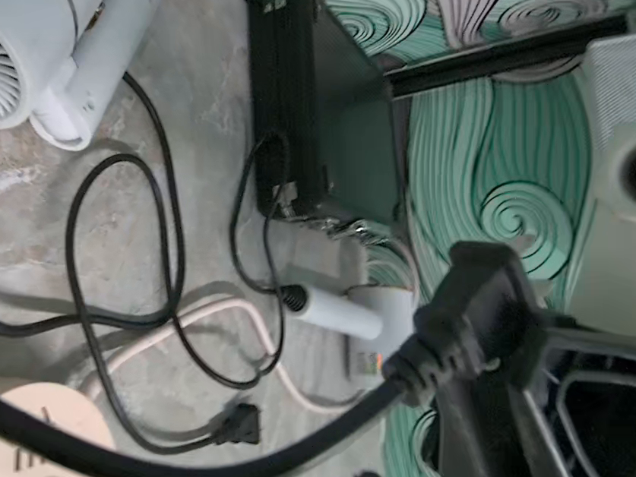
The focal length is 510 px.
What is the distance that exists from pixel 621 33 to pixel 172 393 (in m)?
0.683

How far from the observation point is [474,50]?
767 mm

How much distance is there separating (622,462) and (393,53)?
660 millimetres

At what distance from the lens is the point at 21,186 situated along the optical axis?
23.1 cm

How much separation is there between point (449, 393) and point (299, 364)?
0.382 metres

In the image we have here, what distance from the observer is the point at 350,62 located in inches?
21.92

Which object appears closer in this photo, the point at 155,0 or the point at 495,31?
the point at 155,0

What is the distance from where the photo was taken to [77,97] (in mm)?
224

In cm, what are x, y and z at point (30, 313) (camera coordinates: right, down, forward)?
(-14.2, 3.5, 23.2)

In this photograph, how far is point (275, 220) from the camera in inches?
18.81

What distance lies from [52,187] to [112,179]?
0.154 ft

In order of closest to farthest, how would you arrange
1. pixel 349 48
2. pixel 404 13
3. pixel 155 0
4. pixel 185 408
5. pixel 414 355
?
pixel 414 355, pixel 155 0, pixel 185 408, pixel 349 48, pixel 404 13

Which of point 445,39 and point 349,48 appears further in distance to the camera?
point 445,39

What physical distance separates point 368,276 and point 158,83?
50.1cm

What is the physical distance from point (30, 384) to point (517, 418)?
17.9cm

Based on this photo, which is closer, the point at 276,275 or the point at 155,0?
the point at 155,0

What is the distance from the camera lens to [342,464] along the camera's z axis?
601mm

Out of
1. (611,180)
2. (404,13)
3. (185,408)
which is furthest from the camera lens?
(404,13)

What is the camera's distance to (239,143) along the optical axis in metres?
0.445

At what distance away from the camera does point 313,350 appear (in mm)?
556

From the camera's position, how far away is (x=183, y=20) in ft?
1.237

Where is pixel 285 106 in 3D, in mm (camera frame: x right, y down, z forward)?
(-32, -110, 455)

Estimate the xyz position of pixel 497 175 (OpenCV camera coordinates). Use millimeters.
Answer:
(237, -85, 772)
